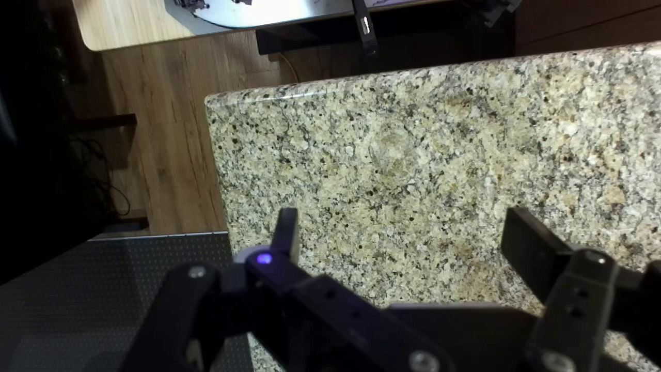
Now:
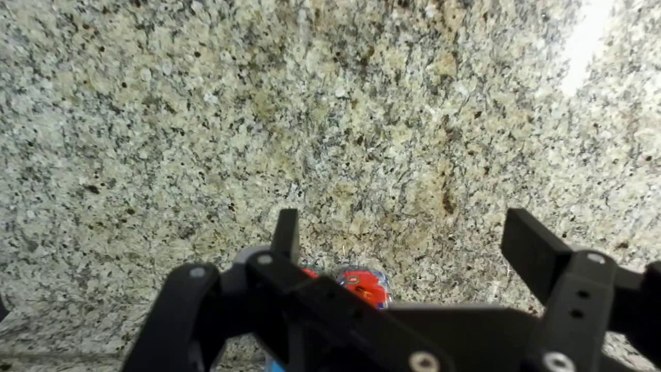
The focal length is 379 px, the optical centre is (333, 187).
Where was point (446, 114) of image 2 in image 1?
[623, 234]
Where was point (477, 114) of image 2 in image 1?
[654, 230]
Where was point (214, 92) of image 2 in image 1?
[424, 242]
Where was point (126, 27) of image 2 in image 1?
[363, 209]
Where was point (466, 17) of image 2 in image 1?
[625, 159]
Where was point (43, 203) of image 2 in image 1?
hidden
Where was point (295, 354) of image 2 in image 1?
on the gripper
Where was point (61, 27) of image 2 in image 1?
[322, 216]
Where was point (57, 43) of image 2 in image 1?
[318, 226]
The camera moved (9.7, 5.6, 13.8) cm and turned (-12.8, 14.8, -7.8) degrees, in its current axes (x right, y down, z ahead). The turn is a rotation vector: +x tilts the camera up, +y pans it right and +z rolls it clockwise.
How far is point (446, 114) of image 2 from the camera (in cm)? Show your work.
In image 1: (623, 234)
Lens distortion: small
With the camera's turn undone = (623, 234) rotated by (12.8, -14.8, 7.8) degrees = (487, 175)
Parallax in y = 175 - 114 = 61 px
Pixels from centre = 175 - 187 = -12 px
Depth = (focal length · move down - pixels from centre · move ahead) / parallax = (379 · 5.6 - (-12) · 13.8) / 61 = (2122.4 - (-165.6)) / 61 = 2288 / 61 = 37.5 cm
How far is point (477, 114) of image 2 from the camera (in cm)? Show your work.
In image 1: (654, 230)
Lens distortion: small
With the camera's turn undone = (654, 230) rotated by (12.8, -14.8, 7.8) degrees = (510, 175)
Parallax in y = 175 - 114 = 61 px
Pixels from centre = 175 - 187 = -12 px
Depth = (focal length · move down - pixels from centre · move ahead) / parallax = (379 · 5.6 - (-12) · 13.8) / 61 = (2122.4 - (-165.6)) / 61 = 2288 / 61 = 37.5 cm
